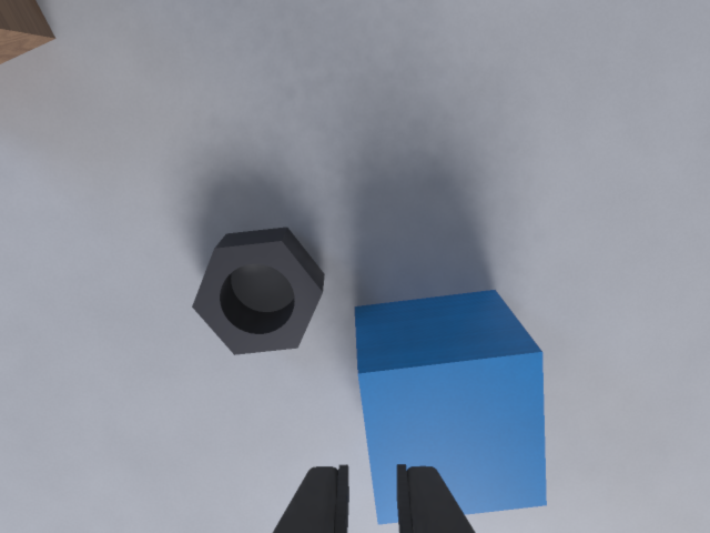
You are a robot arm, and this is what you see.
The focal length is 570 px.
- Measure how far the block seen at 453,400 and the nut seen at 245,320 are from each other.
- 0.066 m
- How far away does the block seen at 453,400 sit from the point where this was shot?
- 0.140 m
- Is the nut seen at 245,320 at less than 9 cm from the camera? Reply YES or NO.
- NO
